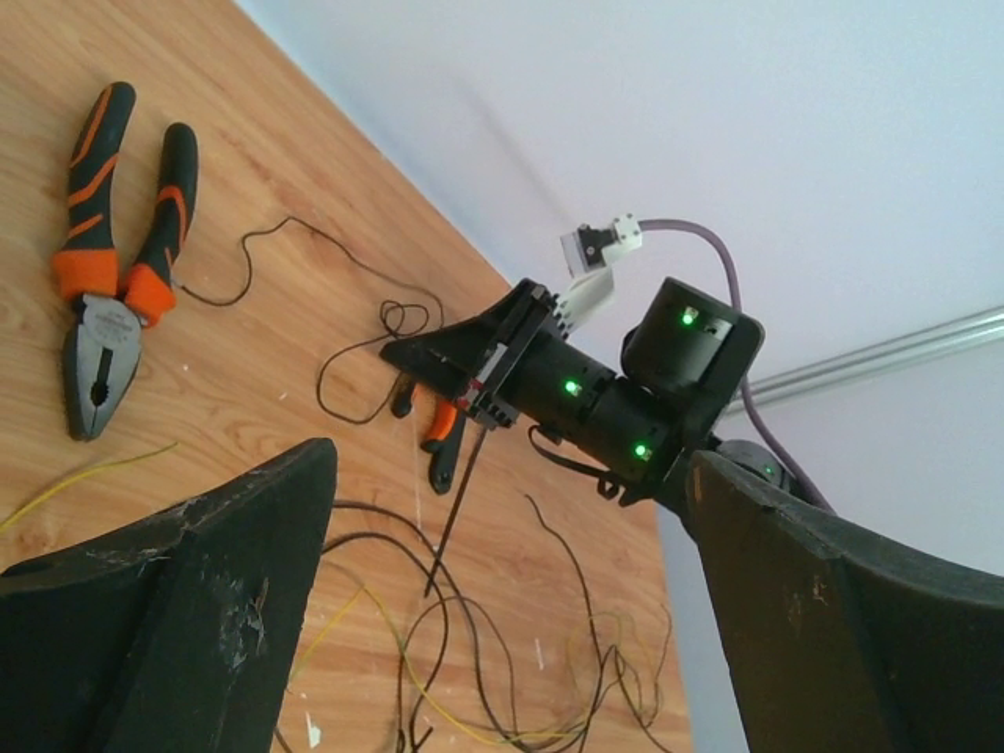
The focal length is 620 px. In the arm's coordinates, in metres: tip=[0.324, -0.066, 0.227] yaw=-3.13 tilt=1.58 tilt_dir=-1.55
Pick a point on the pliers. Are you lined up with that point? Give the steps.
Pliers: pixel (113, 312)
Spot straight below the gripper: (70, 620)
Gap right in the image ≈ -0.051 m, ignoring height (the point only appears right of the landing spot because of the viewpoint)
Gap up in the image ≈ 0.124 m
Image right, in the arm's axes = (cos(yaw), sin(yaw)) = (cos(-3.13), sin(-3.13)) = (-1.000, -0.012)
Image up, in the arm's axes = (-sin(yaw), cos(yaw)) = (0.012, -1.000)
Move = gap right × image right + gap up × image up = -0.051 × (-1.000, -0.012) + 0.124 × (0.012, -1.000) = (0.052, -0.123) m
Target = tip + move = (0.324, -0.066) + (0.052, -0.123) = (0.376, -0.189) m
Length of the move = √(0.052² + (-0.123)²) = 0.134 m
Lined up (within 0.02 m)? 0.134 ≥ 0.02, so no
